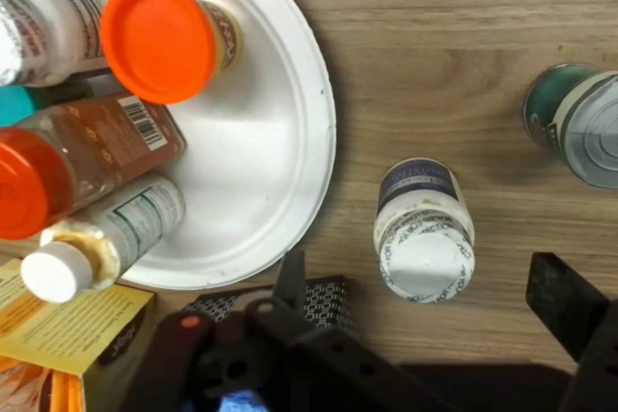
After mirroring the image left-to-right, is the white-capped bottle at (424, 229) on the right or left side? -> left
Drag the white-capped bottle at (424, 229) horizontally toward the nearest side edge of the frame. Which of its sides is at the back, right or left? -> left
